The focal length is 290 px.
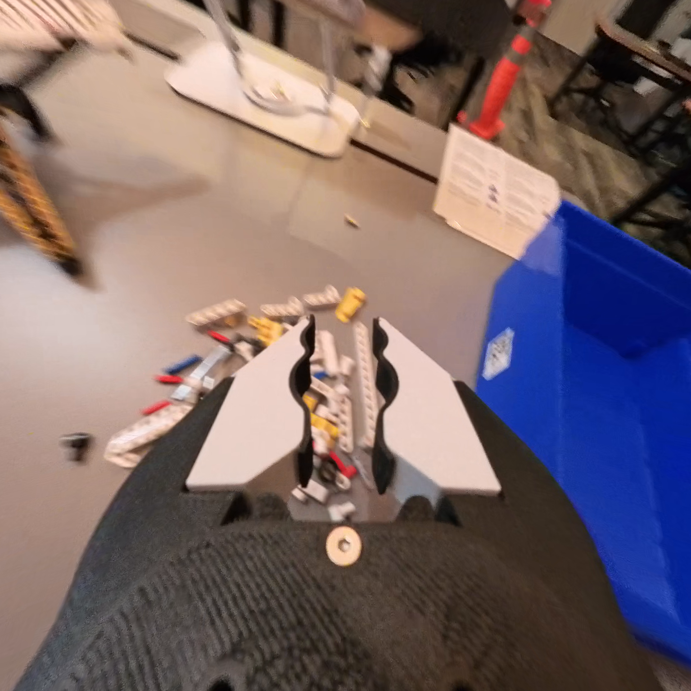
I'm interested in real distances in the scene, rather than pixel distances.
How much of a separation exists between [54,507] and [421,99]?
308.4 cm

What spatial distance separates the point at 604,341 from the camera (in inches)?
13.62

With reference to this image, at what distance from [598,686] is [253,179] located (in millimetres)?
386

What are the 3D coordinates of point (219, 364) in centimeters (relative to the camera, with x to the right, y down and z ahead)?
(-9.3, 1.4, 21.3)

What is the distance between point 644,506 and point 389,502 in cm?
23.9

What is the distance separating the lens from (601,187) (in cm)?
254.8

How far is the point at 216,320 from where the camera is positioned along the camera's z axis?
0.735ft

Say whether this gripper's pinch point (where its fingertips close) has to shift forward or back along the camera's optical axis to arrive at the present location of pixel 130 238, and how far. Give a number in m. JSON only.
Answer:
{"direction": "forward", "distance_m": 0.091}

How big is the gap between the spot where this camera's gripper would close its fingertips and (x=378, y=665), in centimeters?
12.8

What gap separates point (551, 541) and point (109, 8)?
1.319 ft

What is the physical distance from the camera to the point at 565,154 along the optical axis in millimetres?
2706

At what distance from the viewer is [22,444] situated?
0.538 ft

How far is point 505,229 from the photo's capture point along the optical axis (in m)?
0.414

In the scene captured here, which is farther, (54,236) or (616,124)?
(616,124)

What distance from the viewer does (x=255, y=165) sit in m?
0.331

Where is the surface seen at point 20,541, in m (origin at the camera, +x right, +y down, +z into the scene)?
(-0.164, 0.099, 0.146)

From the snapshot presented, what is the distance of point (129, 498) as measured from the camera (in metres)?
0.060

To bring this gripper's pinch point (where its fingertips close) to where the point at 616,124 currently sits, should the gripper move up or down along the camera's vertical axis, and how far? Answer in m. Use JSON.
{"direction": "up", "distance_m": 2.670}

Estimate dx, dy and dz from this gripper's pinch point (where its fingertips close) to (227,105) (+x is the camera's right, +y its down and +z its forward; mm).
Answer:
(-147, -285, 209)

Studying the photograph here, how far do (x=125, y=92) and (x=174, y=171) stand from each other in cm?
13.7

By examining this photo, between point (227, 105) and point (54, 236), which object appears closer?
point (54, 236)

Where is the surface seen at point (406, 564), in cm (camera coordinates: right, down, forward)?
(1.0, 3.6, 4.8)

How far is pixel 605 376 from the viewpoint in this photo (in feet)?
1.055

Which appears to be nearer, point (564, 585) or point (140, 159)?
point (564, 585)

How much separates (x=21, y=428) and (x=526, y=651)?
0.811ft

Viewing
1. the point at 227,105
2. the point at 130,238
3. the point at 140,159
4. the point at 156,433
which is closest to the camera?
the point at 156,433

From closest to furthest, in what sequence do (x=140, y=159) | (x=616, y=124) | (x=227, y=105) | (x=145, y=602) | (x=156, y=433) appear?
(x=145, y=602) < (x=156, y=433) < (x=140, y=159) < (x=227, y=105) < (x=616, y=124)
